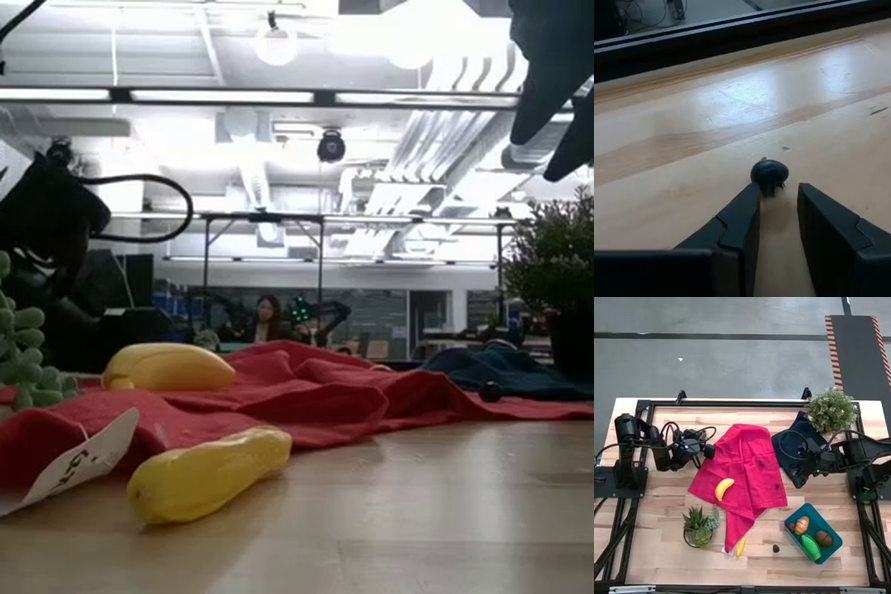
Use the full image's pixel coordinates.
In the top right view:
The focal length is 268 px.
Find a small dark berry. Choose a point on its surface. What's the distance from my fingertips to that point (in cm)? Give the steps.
Where the fingertips would meet: at (783, 197), depth ≈ 11.0 cm
Small dark berry: at (770, 173), depth ≈ 11.0 cm
Ahead = object depth - fingertip depth = 11.0 - 11.0 = 0.0 cm
Right of the fingertips ≈ -0.6 cm
Down from the fingertips ≈ -1.0 cm
Total distance = √(ahead² + right² + down²) = √(0.0² + (-0.6)² + (-1.0)²) = 1.2 cm
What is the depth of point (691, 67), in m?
0.20
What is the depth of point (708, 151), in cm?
13.6
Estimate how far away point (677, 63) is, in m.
0.20
